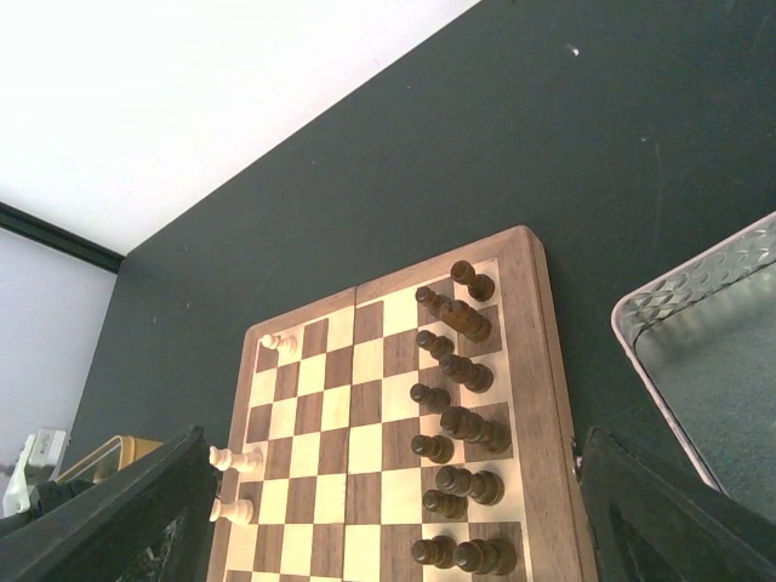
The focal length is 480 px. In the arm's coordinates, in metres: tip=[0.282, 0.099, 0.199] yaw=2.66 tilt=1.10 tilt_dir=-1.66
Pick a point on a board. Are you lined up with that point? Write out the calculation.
Board: at (327, 411)
Spot straight below the gripper: (631, 517)
Gap right in the image ~ -0.185 m
Gap up in the image ~ 0.077 m
Image right, in the arm's axes = (cos(yaw), sin(yaw)) = (cos(2.66), sin(2.66)) = (-0.886, 0.463)
Image up, in the arm's axes = (-sin(yaw), cos(yaw)) = (-0.463, -0.886)
Move = gap right * image right + gap up * image up = -0.185 * (-0.886, 0.463) + 0.077 * (-0.463, -0.886) = (0.128, -0.154) m
Target = tip + move = (0.282, 0.099) + (0.128, -0.154) = (0.410, -0.055) m
Length of the move = sqrt(0.128**2 + (-0.154)**2) = 0.200 m
Lined up (within 0.02 m)? 0.200 >= 0.02, so no
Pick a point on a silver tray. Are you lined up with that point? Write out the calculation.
Silver tray: at (696, 330)
Spot straight below the gripper: (631, 517)
Gap right in the image ~ 0.052 m
Gap up in the image ~ 0.085 m
Image right, in the arm's axes = (cos(yaw), sin(yaw)) = (cos(2.66), sin(2.66)) = (-0.886, 0.463)
Image up, in the arm's axes = (-sin(yaw), cos(yaw)) = (-0.463, -0.886)
Move = gap right * image right + gap up * image up = 0.052 * (-0.886, 0.463) + 0.085 * (-0.463, -0.886) = (-0.085, -0.051) m
Target = tip + move = (0.282, 0.099) + (-0.085, -0.051) = (0.197, 0.048) m
Length of the move = sqrt((-0.085)**2 + (-0.051)**2) = 0.099 m
Lined up (within 0.02 m)? 0.099 >= 0.02, so no
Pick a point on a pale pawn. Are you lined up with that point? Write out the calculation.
Pale pawn: at (224, 460)
Spot straight below the gripper: (631, 517)
Gap right in the image ~ -0.258 m
Gap up in the image ~ 0.045 m
Image right, in the arm's axes = (cos(yaw), sin(yaw)) = (cos(2.66), sin(2.66)) = (-0.886, 0.463)
Image up, in the arm's axes = (-sin(yaw), cos(yaw)) = (-0.463, -0.886)
Move = gap right * image right + gap up * image up = -0.258 * (-0.886, 0.463) + 0.045 * (-0.463, -0.886) = (0.208, -0.159) m
Target = tip + move = (0.282, 0.099) + (0.208, -0.159) = (0.490, -0.060) m
Length of the move = sqrt(0.208**2 + (-0.159)**2) = 0.262 m
Lined up (within 0.02 m)? 0.262 >= 0.02, so no
